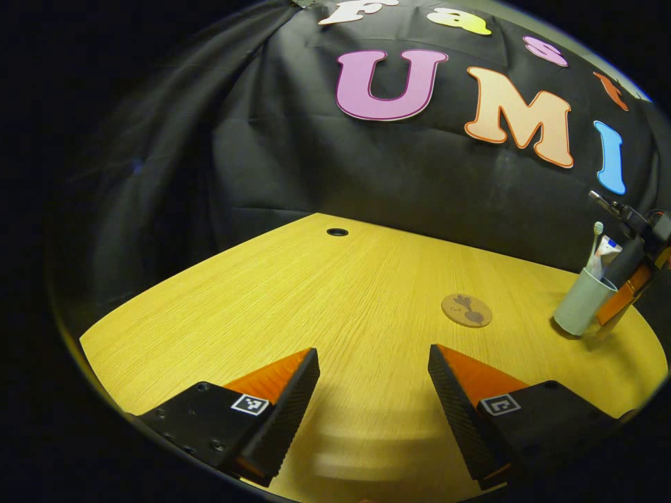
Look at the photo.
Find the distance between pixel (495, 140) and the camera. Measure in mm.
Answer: around 393 mm
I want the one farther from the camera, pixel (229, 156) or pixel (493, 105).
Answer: pixel (229, 156)
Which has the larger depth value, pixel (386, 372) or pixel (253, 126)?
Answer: pixel (253, 126)
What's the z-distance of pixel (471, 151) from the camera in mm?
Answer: around 441 mm
